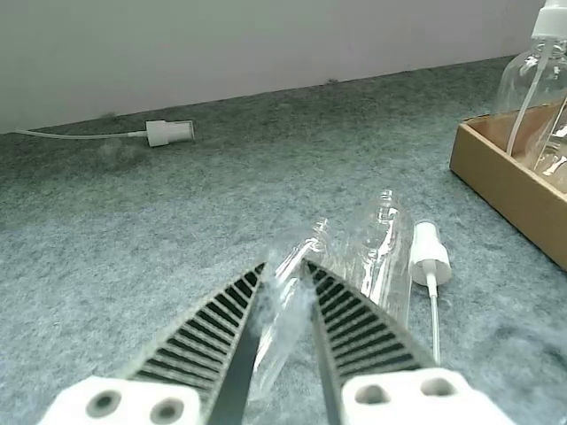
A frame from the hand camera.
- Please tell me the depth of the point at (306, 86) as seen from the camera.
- Approx. 45.4 centimetres
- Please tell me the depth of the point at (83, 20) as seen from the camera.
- Approx. 35.8 centimetres
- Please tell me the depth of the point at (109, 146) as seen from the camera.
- Approx. 36.9 centimetres
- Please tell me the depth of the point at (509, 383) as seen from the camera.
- Approx. 19.5 centimetres
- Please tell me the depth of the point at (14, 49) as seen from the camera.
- Approx. 35.6 centimetres
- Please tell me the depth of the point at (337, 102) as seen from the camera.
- Approx. 42.5 centimetres
